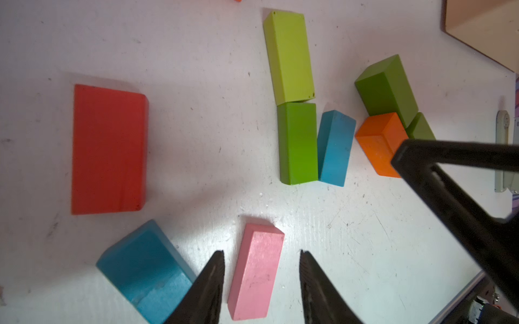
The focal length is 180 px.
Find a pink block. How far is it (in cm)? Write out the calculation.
Location: (256, 274)
Endpoints: (235, 269), (275, 278)
Size in pixels = √((275 − 235)² + (278 − 269)²) = 41 px
True size ≈ 3.1 cm
Distance = focal length × true size ÷ size in pixels = 180 × 3.1 ÷ 41 = 13.6 cm
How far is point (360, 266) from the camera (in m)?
0.203
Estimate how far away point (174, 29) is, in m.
0.115
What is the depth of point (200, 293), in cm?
6.7
